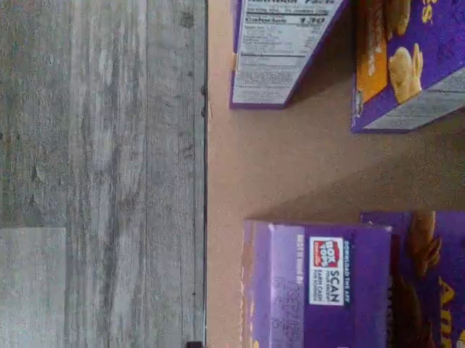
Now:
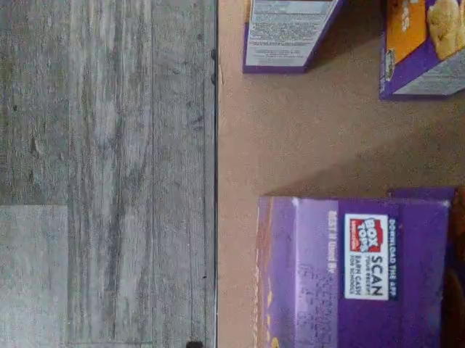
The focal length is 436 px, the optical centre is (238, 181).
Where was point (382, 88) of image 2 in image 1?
[353, 123]
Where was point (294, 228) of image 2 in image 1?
[270, 249]
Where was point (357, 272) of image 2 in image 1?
[319, 283]
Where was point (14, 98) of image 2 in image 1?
[17, 128]
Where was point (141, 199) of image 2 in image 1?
[135, 221]
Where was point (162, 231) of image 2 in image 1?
[154, 251]
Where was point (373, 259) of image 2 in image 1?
[332, 273]
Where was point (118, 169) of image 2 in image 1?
[114, 193]
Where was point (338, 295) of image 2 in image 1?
[304, 301]
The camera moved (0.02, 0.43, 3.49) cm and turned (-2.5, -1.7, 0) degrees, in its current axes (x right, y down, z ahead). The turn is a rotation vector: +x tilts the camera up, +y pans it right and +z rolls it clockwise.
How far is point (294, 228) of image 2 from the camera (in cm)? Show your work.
In image 1: (270, 249)
Lens distortion: small
Corrected for the turn = (270, 249) rotated by (2.5, 1.7, 0) degrees = (283, 230)
Disparity in x = 283 − 294 = -11 px
Pixels from centre = 283 − 238 = 45 px
Depth = (focal length × move right − pixels from centre × move ahead) / disparity = (436 × 0.02 − 45 × 3.49) / (-11) = (8.72 − 157.05) / (-11) = -148.33 / (-11) = 13.5 cm
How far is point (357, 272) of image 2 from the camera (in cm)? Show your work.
In image 1: (319, 283)
Lens distortion: small
Corrected for the turn = (319, 283) rotated by (2.5, 1.7, 0) degrees = (332, 264)
Disparity in x = 332 − 357 = -25 px
Pixels from centre = 332 − 238 = 94 px
Depth = (focal length × move right − pixels from centre × move ahead) / disparity = (436 × 0.02 − 94 × 3.49) / (-25) = (8.72 − 328.06) / (-25) = -319.34 / (-25) = 12.8 cm
